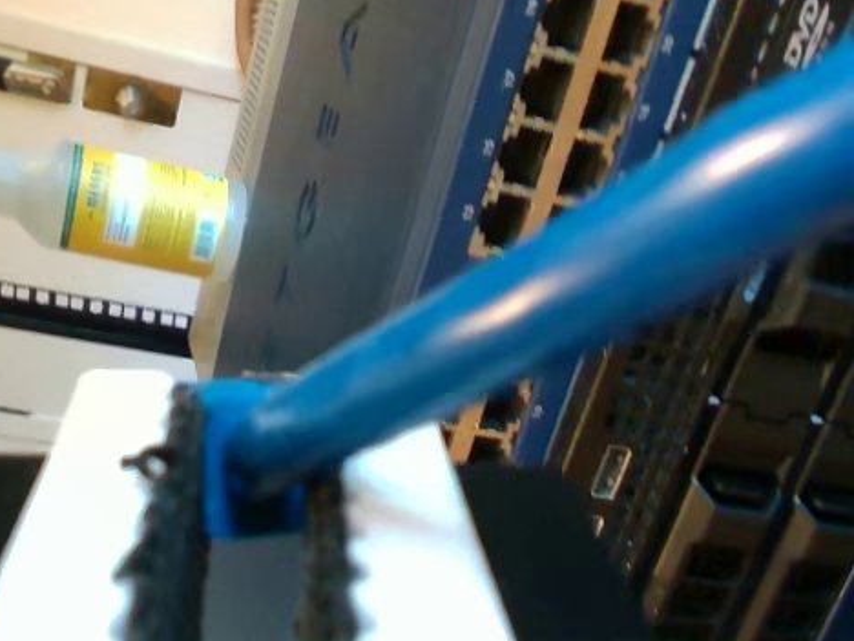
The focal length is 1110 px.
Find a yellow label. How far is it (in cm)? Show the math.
Position in the image: (146, 212)
Opposite edges: (70, 196), (224, 228)
Size in pixels = √((224 - 70)² + (228 - 196)²) = 157 px
Actual size ≈ 9.7 cm
Depth = focal length · actual size / size in pixels = 1110 · 9.7 / 157 = 68.6 cm
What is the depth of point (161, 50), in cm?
250.1
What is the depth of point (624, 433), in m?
0.259
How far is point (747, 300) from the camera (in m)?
0.250
